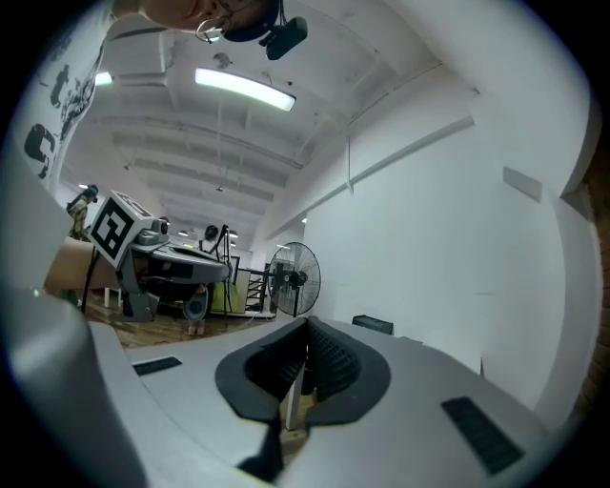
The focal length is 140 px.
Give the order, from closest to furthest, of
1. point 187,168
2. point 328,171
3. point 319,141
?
point 328,171 → point 319,141 → point 187,168

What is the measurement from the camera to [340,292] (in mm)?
1375

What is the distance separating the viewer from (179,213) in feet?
14.58

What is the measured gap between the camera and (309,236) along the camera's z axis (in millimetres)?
2275

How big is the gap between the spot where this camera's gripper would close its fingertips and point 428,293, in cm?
97.7

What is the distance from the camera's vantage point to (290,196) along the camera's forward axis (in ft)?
11.56

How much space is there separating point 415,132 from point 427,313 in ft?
4.64

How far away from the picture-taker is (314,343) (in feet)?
0.31

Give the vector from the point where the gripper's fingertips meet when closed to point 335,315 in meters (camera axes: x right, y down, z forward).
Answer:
(0.289, 0.683, 1.249)

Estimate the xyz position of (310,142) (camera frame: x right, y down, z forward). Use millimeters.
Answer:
(63, -2108, 2642)

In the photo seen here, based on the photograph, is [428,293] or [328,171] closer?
[428,293]

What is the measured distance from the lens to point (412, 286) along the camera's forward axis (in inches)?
31.46

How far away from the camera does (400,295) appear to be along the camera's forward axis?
2.787ft

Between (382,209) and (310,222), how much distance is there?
1.37m

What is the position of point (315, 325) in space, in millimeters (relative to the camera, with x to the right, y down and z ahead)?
(6, 59, 96)

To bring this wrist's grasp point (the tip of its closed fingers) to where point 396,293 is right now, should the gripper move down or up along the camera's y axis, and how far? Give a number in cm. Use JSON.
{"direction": "down", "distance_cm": 29.6}

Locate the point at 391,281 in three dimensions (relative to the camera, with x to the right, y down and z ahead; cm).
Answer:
(61.1, 27.8, 94.4)

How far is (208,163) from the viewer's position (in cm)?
311.7

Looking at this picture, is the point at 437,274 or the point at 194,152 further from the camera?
the point at 194,152

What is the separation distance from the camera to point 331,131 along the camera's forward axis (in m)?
2.27

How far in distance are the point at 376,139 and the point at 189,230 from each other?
672.4cm

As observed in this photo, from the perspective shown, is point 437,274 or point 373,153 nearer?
point 437,274

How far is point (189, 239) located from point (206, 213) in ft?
4.97

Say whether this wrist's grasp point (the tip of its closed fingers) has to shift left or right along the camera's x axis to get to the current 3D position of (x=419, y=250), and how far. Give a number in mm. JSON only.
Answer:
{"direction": "right", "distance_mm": 753}

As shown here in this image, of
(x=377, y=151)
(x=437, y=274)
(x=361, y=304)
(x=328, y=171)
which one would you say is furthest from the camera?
(x=328, y=171)

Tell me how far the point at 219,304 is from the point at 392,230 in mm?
2521

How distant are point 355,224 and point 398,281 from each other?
729mm
